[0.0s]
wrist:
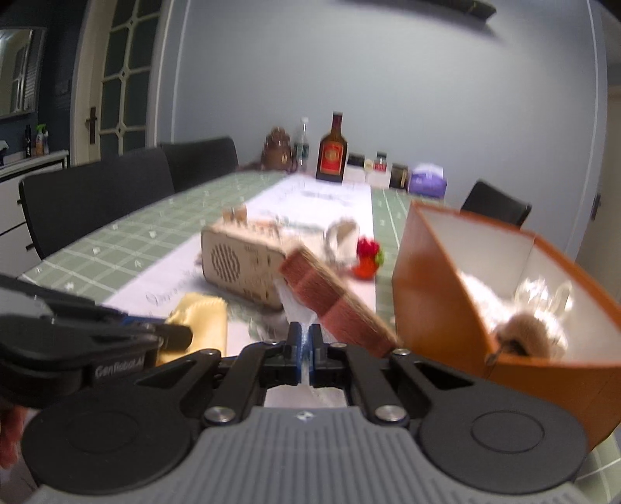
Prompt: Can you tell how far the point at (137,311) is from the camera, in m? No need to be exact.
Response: 0.26 m.

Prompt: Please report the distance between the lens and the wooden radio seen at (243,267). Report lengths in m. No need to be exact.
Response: 0.29 m.

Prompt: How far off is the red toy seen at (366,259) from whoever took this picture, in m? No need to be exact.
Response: 0.36 m.

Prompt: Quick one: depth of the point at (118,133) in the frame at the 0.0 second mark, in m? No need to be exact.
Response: 1.31 m.

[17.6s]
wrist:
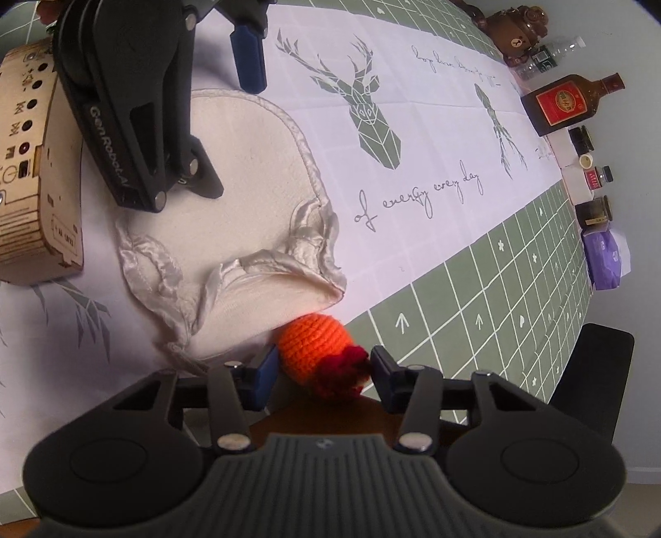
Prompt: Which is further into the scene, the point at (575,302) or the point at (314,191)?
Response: The point at (575,302).

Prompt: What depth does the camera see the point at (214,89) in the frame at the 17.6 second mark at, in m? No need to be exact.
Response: 0.17 m.

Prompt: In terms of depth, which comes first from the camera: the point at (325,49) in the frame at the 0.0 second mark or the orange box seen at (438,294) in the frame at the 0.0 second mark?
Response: The orange box seen at (438,294) in the frame at the 0.0 second mark.

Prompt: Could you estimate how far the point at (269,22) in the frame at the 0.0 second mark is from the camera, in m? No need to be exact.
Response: 0.89 m.

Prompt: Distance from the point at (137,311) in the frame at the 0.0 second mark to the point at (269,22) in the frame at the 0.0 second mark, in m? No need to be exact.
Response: 1.21 m.

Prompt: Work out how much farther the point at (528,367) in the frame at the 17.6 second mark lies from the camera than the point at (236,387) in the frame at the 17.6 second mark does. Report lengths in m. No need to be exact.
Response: 0.22 m.

